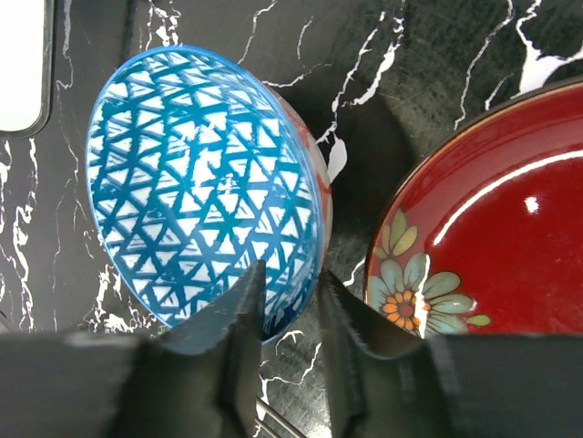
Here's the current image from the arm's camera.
Q1. Report the depth value at pixel (118, 78). Give it in millimetres.
A1. 133

Q2. Which of these two is further from the camera: pixel (105, 124), pixel (475, 164)?
A2. pixel (105, 124)

Q3. How far is pixel (465, 288) from me, looking through this camera, in millimetres?
A3. 143

